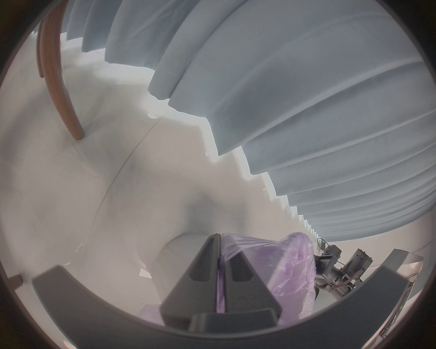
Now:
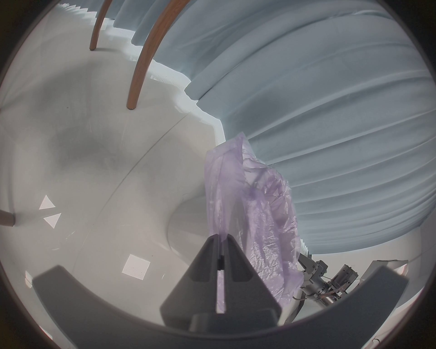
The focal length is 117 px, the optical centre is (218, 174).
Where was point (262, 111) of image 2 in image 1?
[262, 100]
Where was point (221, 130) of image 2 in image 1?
[209, 132]
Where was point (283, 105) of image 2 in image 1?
[293, 89]
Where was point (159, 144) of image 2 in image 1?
[120, 177]
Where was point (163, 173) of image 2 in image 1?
[131, 214]
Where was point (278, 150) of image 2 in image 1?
[288, 151]
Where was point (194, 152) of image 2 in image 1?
[172, 173]
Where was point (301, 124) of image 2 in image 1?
[317, 113]
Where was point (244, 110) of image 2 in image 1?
[235, 101]
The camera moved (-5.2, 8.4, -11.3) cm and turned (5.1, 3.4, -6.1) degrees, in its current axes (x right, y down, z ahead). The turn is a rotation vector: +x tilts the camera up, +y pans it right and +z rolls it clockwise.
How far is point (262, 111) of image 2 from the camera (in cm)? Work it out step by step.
In image 1: (262, 100)
Lens distortion: too large to triangulate
Depth by eye ≈ 36.6 cm
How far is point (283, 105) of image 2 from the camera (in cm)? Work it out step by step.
In image 1: (293, 89)
Lens distortion: too large to triangulate
Depth by eye ≈ 31.3 cm
